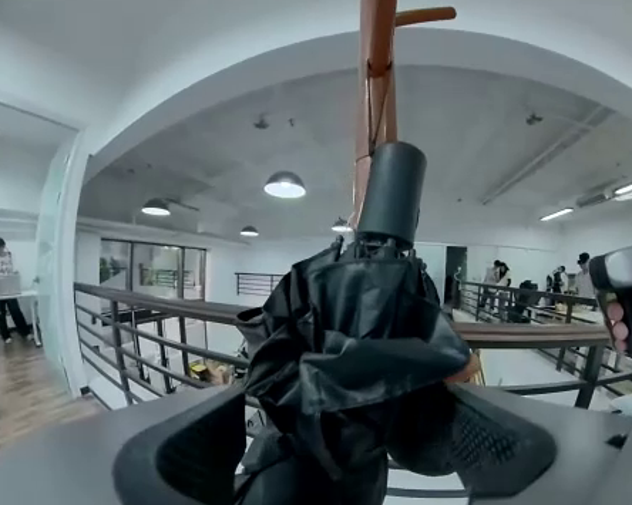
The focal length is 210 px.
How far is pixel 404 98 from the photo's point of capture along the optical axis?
7.917ft

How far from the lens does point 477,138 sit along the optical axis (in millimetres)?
2786

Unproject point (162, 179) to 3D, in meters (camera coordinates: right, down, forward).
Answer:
(-3.517, -1.724, 4.520)

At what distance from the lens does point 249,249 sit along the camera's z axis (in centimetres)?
718.7

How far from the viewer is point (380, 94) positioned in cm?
15.3

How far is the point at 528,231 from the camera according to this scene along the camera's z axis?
4350mm

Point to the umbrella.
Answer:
(352,390)

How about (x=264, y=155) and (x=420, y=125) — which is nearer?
(x=420, y=125)

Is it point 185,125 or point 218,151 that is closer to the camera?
point 185,125

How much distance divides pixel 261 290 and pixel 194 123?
17.032 feet

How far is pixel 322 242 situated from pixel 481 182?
14.790ft

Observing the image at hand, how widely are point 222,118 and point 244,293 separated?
18.097ft

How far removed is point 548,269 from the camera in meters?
3.898

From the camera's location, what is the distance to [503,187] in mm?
3833

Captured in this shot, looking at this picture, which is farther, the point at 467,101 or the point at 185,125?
the point at 185,125

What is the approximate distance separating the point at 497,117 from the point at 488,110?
228 mm

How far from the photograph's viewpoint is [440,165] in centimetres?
384.7

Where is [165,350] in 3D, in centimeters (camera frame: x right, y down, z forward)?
(-471.0, 281.9, 565.1)
